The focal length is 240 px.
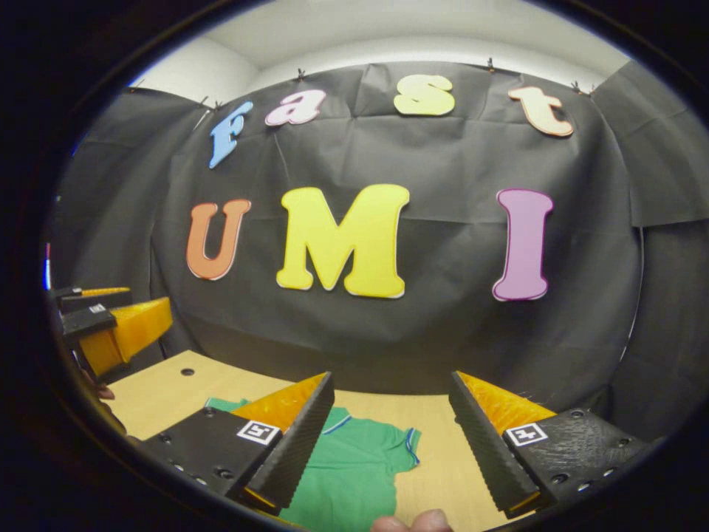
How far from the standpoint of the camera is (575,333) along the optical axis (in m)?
0.404

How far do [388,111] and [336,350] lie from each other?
31.89 inches

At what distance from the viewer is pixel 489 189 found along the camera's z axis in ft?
1.587

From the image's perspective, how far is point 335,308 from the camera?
0.575 meters

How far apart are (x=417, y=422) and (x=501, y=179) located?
2.400 feet

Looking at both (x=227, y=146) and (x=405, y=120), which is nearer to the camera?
(x=405, y=120)

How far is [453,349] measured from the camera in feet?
1.712

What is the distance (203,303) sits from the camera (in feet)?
2.203

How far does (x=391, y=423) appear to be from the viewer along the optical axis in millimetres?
447

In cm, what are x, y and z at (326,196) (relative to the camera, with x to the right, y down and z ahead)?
(-7.7, -20.5, 59.2)

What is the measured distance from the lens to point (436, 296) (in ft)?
1.685

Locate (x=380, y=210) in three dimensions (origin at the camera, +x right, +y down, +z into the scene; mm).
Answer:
(60, -150, 550)

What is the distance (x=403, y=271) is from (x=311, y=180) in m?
0.376

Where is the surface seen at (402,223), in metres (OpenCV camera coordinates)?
(0.109, -0.113, 0.537)

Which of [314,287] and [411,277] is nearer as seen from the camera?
[411,277]

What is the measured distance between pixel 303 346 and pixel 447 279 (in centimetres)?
42.1

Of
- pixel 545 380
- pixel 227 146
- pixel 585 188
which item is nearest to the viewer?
pixel 585 188

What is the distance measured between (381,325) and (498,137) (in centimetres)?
68.1

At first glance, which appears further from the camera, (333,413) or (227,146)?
(227,146)

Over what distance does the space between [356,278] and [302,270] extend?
14.5 centimetres

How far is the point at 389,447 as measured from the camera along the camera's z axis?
0.356m

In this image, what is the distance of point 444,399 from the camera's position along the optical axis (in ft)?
1.769

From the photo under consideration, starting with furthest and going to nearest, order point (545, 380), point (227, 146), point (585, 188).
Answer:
point (227, 146) > point (545, 380) > point (585, 188)
